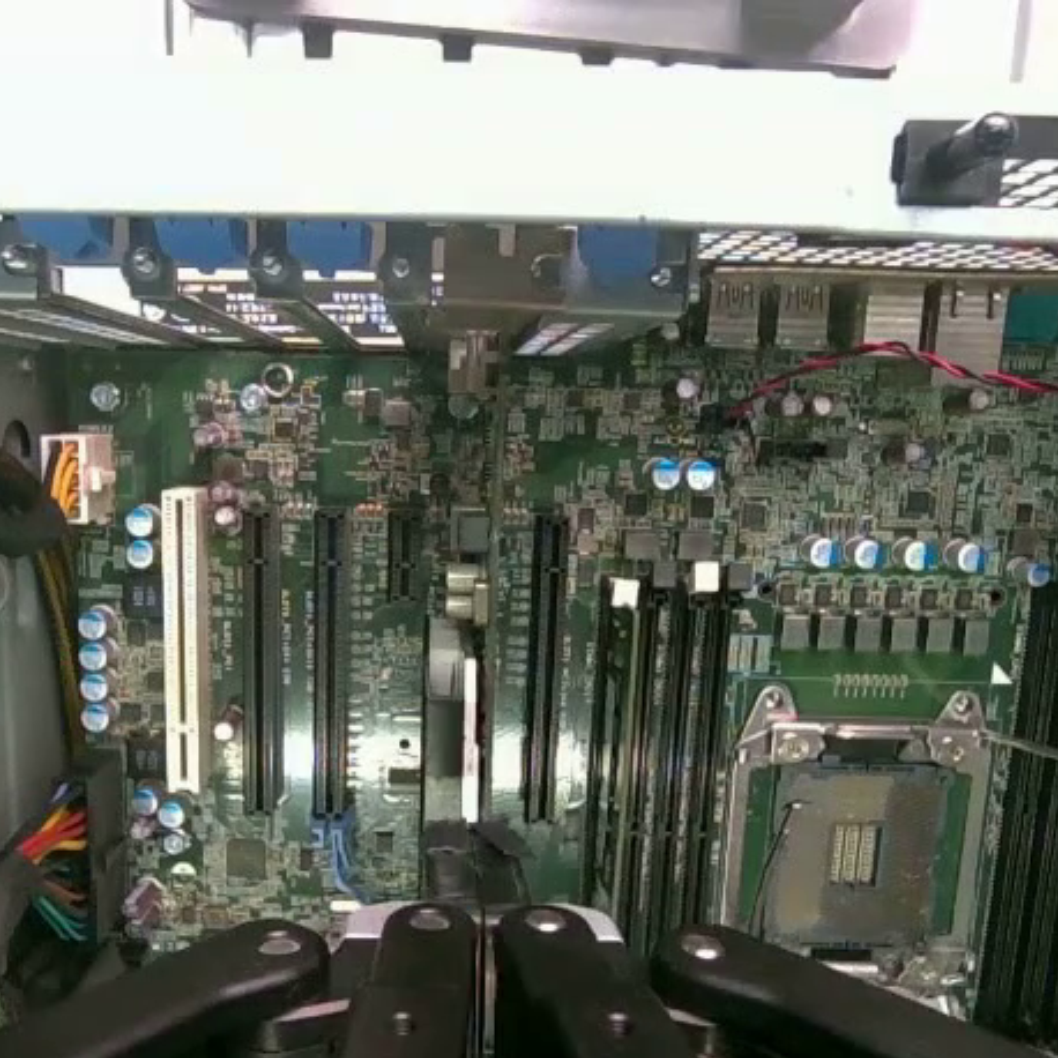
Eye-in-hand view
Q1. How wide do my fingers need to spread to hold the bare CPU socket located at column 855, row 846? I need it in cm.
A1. That'd be about 7.8 centimetres.

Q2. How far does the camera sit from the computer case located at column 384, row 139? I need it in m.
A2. The depth is 0.100 metres.

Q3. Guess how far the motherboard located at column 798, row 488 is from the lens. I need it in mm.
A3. The motherboard located at column 798, row 488 sits about 254 millimetres away.

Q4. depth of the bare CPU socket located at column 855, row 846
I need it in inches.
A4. It's about 10.6 inches away.

